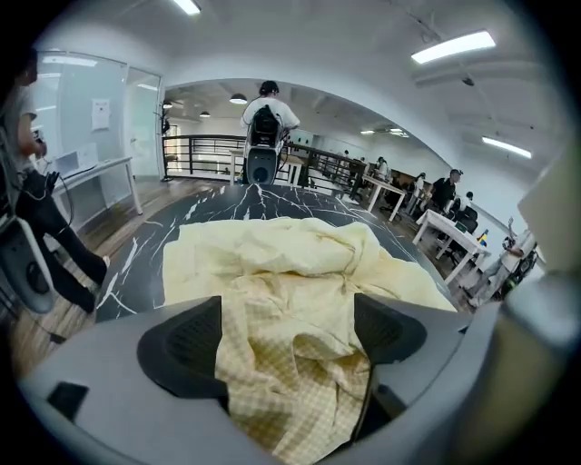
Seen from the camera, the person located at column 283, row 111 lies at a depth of 1177 mm.
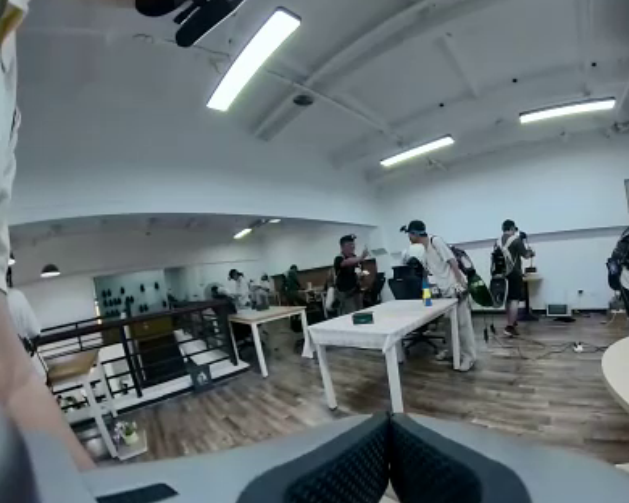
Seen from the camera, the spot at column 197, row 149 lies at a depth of 3579 mm.
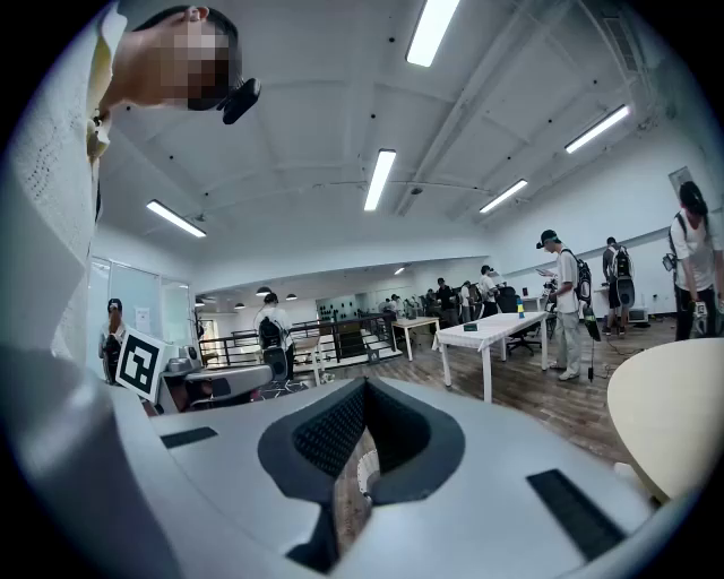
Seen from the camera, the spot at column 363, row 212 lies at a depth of 4277 mm.
